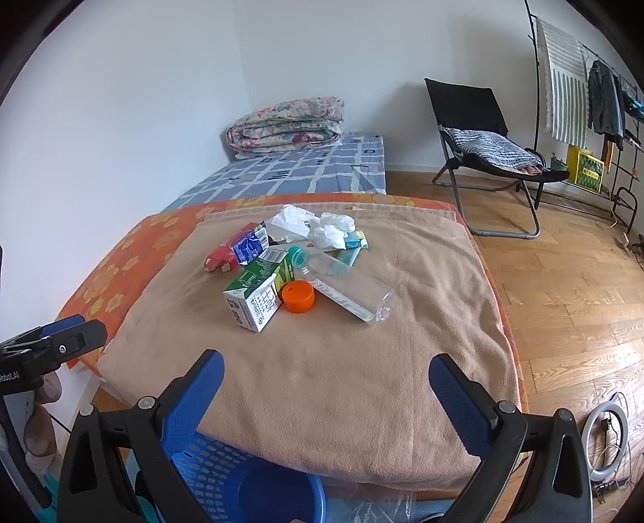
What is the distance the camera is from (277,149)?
1386 millimetres

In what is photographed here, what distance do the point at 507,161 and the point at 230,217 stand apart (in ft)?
3.89

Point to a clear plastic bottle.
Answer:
(342, 285)

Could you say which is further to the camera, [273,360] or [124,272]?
[124,272]

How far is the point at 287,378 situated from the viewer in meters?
0.28

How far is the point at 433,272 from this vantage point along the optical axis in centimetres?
38.1

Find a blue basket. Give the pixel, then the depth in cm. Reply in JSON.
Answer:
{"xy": [226, 475], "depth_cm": 35.7}

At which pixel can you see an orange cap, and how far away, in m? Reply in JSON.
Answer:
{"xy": [298, 296], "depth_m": 0.347}

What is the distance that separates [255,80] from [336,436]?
7.200 ft

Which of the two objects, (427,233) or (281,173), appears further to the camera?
(281,173)

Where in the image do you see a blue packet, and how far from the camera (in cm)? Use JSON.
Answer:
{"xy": [250, 246], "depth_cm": 34.9}

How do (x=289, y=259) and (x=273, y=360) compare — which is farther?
(x=289, y=259)

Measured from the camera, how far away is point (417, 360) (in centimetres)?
27.7

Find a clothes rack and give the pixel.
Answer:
(537, 74)

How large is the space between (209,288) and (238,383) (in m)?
0.20

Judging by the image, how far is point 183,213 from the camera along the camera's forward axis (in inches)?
30.59

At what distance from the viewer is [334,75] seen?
136.2 cm

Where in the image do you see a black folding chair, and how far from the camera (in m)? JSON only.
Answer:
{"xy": [467, 107], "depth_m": 1.119}

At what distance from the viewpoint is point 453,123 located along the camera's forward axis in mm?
1143

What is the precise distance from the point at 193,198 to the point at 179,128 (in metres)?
0.48

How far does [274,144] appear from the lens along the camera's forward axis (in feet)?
4.47

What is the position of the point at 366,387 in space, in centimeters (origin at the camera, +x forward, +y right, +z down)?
(26.2, 4.8, 12.3)

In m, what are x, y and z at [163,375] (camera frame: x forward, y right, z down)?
(0.289, -0.238, 0.141)
